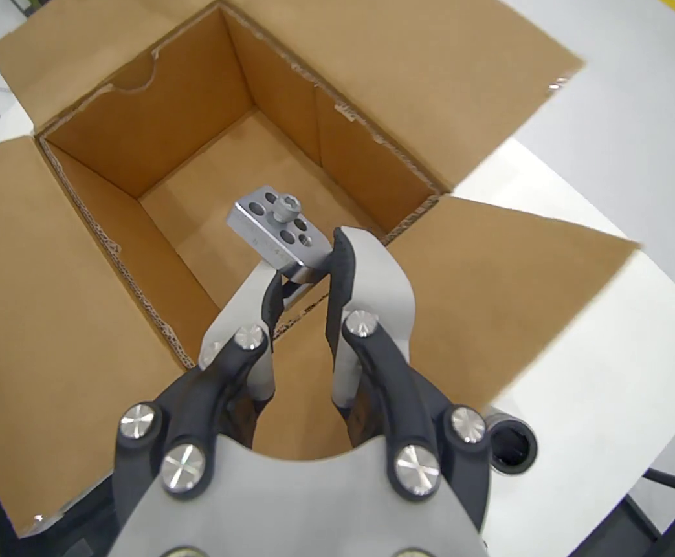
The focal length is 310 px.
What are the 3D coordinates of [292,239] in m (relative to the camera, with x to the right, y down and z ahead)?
(-0.018, -0.014, 0.113)

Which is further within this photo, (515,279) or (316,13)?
(316,13)

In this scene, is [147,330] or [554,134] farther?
[554,134]

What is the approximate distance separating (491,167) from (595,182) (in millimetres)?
968

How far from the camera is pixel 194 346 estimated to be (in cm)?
25.4

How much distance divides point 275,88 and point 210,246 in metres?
0.209

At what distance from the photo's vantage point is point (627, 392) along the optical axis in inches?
14.06

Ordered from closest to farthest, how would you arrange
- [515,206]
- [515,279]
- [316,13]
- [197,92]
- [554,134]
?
[515,279]
[316,13]
[197,92]
[515,206]
[554,134]

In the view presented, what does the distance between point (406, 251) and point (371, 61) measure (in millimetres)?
160

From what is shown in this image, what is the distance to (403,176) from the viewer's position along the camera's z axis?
250mm

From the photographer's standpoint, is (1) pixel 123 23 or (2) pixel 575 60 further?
(1) pixel 123 23

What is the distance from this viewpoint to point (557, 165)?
1.071 metres

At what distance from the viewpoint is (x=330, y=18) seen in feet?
0.790

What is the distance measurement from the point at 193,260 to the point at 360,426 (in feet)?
1.204

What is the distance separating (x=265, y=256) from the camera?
0.109 meters

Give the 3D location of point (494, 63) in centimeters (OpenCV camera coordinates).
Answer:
(11.1, -15.2, 20.6)

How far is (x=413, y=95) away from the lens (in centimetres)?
22.7

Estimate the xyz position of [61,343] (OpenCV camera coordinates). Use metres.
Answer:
(-0.195, 0.047, 0.200)

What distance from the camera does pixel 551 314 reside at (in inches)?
5.23

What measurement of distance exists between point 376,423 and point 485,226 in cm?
14.8

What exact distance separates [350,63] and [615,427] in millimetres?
471

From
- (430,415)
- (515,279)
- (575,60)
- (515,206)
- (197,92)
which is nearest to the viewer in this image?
(430,415)

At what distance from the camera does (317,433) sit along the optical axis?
0.149 meters
